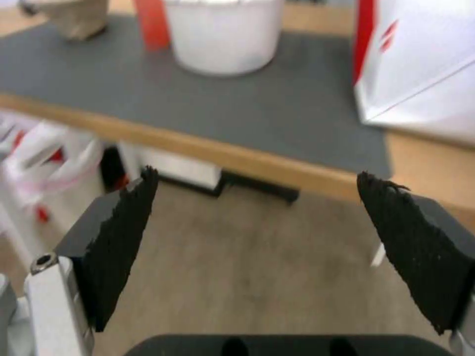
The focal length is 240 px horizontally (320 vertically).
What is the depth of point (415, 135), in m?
0.299
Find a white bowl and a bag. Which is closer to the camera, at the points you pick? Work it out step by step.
White bowl: at (225, 34), depth ≈ 36.1 cm
Bag: at (420, 64), depth ≈ 25.8 cm
Depths: 25.8 < 36.1
Answer: bag
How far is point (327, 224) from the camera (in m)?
1.258
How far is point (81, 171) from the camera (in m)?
1.063
